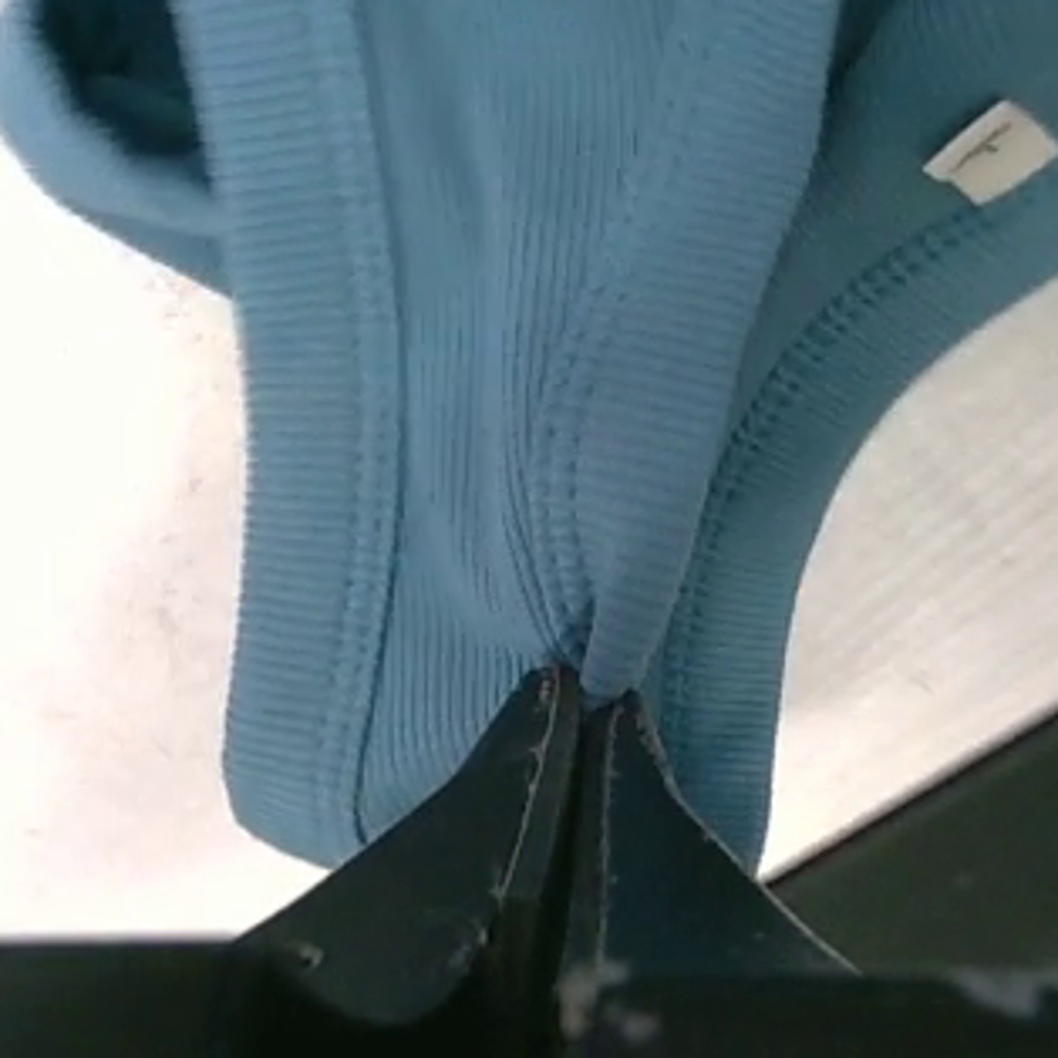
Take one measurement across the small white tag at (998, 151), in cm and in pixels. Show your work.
Physical span ~ 1.1 cm
Edge pixels: (953, 186), (1039, 121)
Apparent span = sqrt((1039 - 953)**2 + (186 - 121)**2) = 108 px
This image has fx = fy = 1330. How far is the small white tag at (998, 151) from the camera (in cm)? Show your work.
Depth = focal length * physical span / apparent span = 1330 * 1.1 / 108 = 13.5 cm
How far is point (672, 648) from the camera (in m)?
0.176
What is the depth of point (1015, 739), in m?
0.226
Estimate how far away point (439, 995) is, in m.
0.063
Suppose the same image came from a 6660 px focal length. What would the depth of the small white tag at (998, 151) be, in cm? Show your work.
Depth = focal length * physical span / apparent span = 6660 * 1.1 / 108 = 67.8 cm
